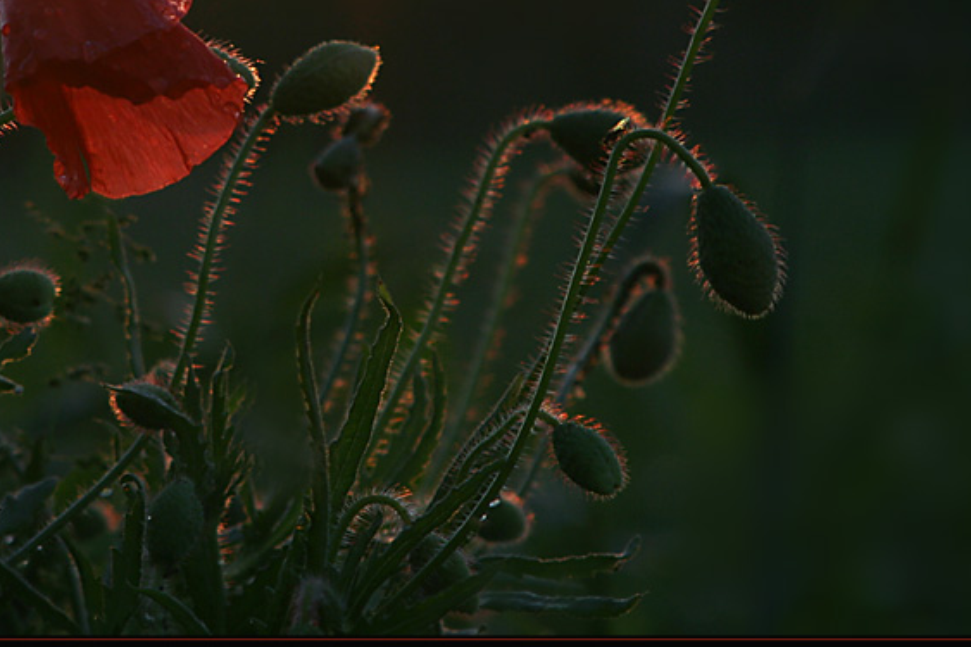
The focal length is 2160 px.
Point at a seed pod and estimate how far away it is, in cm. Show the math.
Location: (735, 252)
Edge pixels: (704, 187), (764, 314)
Size in pixels = sqrt((764 - 704)^2 + (314 - 187)^2) = 140 px
Actual size: about 2.3 cm
Depth = focal length * actual size / size in pixels = 2160 * 2.3 / 140 = 35.5 cm
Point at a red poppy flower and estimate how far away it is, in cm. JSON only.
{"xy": [111, 50], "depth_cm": 32.8}
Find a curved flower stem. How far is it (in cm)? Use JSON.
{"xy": [663, 137], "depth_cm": 33.0}
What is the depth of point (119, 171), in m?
0.36
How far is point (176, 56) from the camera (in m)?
0.34
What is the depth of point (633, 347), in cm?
39.1
